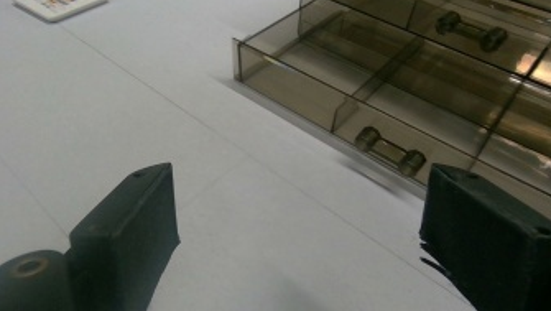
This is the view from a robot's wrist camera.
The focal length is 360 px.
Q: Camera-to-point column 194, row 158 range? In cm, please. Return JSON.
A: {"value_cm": 19.5}
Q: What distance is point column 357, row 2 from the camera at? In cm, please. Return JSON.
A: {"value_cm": 23.8}
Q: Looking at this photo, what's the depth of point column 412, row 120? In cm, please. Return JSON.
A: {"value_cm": 22.6}
